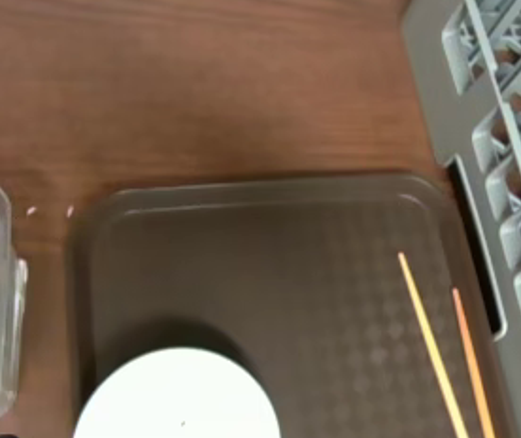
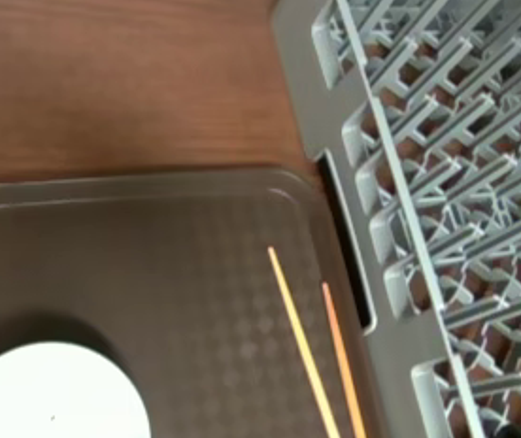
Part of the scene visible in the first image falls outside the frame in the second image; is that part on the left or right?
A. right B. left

B

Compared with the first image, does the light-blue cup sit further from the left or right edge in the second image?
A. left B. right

B

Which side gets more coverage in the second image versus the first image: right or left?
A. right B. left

A

